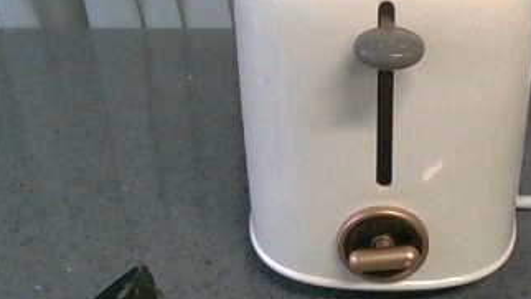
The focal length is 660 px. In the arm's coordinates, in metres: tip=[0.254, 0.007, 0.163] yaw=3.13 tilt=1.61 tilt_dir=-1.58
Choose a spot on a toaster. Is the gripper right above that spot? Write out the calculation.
Toaster: at (386, 37)
Where the gripper would land: below the image
Gap right in the image ≈ 0.000 m
Gap up in the image ≈ 0.131 m
Image right, in the arm's axes = (cos(yaw), sin(yaw)) = (cos(3.13), sin(3.13)) = (-1.000, 0.012)
Image up, in the arm's axes = (-sin(yaw), cos(yaw)) = (-0.012, -1.000)
Move = gap right × image right + gap up × image up = 0.000 × (-1.000, 0.012) + 0.131 × (-0.012, -1.000) = (-0.002, -0.131) m
Goal = tip + move = (0.254, 0.007) + (-0.002, -0.131) = (0.252, -0.124) m
Length of the move = √((-0.002)² + (-0.131)²) = 0.131 m
Lined up (within 0.02 m)? 0.131 ≥ 0.02, so no
